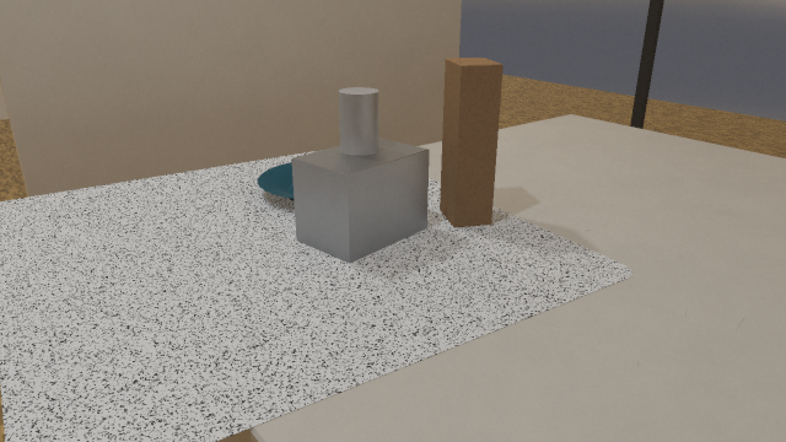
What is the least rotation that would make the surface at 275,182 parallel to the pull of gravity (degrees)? 69°.
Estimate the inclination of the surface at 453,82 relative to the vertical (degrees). 0°.
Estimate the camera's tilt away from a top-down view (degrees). 68°.
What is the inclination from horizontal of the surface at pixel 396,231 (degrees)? 90°.
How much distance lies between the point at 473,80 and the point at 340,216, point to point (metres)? 0.17 m.
